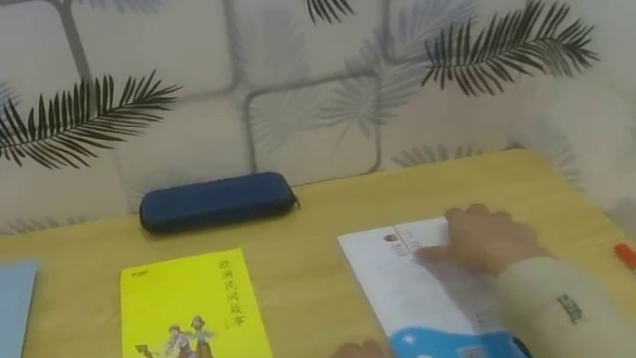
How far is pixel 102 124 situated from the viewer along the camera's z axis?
71.4 centimetres

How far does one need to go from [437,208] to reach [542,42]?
0.282 metres

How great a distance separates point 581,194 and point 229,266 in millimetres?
489

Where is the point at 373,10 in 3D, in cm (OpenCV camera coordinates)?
(6.9, -23.7, 72.3)

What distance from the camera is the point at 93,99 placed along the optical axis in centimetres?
68.7

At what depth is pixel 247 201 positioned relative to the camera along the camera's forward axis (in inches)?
31.58

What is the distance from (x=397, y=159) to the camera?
896 millimetres

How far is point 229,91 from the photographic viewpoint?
740 millimetres

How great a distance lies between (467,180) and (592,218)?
155 mm

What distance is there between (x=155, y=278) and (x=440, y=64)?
0.496m

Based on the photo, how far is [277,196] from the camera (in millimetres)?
808

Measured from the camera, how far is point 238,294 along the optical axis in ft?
2.299

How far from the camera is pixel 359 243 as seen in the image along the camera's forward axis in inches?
30.03

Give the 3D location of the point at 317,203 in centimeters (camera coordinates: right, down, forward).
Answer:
(-0.3, 3.9, 84.0)

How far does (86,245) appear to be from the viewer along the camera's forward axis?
76.1cm

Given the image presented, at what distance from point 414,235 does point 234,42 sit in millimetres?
354

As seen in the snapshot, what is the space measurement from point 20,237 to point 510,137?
759 millimetres

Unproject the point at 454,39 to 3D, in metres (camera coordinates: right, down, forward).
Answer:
(0.177, -0.206, 0.781)
